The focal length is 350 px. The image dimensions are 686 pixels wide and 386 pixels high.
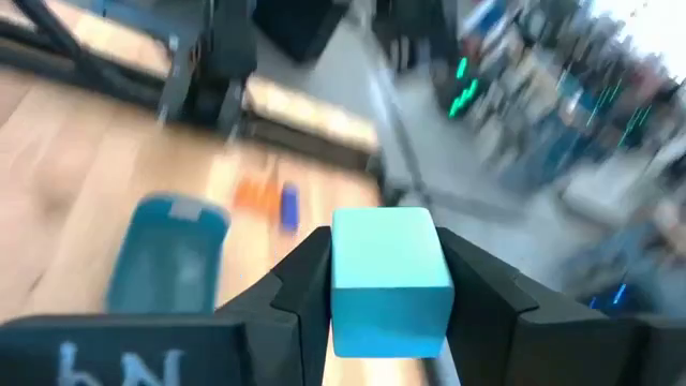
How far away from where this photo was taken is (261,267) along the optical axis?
0.468 meters

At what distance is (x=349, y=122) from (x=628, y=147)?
4.173 metres

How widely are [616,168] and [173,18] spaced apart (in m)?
4.462

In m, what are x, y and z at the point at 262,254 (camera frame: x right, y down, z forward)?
(-0.111, 0.091, 0.481)

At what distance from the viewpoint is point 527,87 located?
3564mm

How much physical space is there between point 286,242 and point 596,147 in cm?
392.9

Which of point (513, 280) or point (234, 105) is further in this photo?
point (234, 105)

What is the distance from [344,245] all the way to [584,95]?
429.2 centimetres

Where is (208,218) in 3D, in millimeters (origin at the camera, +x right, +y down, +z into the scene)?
(-163, 36, 421)

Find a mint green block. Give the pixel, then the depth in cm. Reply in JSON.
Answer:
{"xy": [388, 281], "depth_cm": 8.4}

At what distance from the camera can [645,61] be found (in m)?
3.312

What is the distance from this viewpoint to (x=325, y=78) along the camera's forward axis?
2630 mm

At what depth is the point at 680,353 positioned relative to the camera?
1.31 inches

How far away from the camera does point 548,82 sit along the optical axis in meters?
3.413

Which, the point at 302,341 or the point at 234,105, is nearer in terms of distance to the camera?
the point at 302,341

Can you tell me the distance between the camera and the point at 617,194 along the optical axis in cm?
376.9

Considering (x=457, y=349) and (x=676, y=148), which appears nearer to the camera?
(x=457, y=349)

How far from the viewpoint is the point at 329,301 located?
0.093 m
